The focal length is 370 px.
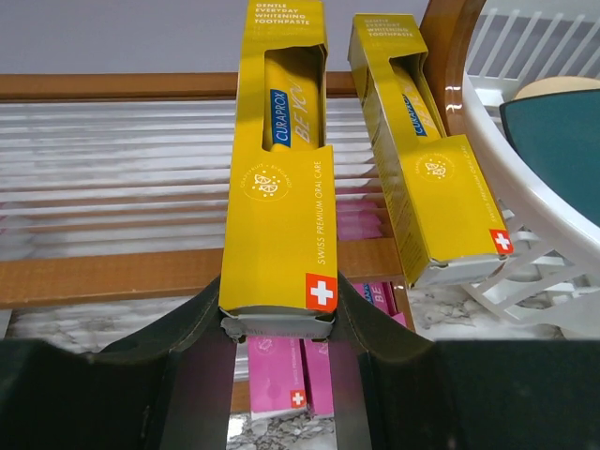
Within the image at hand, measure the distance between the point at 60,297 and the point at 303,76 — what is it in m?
0.142

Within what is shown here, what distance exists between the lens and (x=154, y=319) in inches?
12.10

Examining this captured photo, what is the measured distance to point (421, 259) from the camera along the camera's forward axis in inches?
5.76

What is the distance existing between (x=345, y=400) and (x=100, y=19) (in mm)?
389

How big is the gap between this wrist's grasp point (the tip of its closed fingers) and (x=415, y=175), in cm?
6.9

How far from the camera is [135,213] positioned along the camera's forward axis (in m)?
0.349

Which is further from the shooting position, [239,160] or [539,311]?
[539,311]

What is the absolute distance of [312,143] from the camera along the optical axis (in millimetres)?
141

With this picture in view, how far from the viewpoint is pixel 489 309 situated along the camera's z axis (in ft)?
1.057

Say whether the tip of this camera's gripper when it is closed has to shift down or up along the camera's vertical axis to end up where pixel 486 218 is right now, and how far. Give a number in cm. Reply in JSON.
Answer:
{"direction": "up", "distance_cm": 2.3}

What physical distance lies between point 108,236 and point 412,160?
28.6cm

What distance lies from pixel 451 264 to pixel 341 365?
0.075 m

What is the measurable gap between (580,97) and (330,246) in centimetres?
39.8

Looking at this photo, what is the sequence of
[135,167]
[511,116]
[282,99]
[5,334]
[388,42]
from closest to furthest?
[282,99] < [388,42] < [5,334] < [511,116] < [135,167]

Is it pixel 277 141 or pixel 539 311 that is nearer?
pixel 277 141

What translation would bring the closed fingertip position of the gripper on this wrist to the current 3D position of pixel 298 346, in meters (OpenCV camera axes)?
(0.004, 0.061, 0.102)

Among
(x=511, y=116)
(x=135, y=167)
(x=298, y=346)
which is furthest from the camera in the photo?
(x=135, y=167)

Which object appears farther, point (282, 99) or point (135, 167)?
point (135, 167)

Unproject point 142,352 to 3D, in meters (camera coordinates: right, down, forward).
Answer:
(-0.029, 0.023, 0.067)

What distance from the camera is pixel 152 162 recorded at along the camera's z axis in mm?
390

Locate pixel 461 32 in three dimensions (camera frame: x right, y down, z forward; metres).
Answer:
(0.081, -0.101, 0.186)

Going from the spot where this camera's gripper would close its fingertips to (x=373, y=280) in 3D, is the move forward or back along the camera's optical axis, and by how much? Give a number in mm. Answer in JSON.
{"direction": "forward", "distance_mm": 26}

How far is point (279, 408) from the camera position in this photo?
0.753ft

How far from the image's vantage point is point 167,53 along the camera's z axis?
0.365 meters

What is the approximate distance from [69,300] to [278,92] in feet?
0.414

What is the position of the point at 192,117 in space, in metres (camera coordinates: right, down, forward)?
(-0.066, -0.067, 0.220)

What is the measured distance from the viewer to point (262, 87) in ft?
0.469
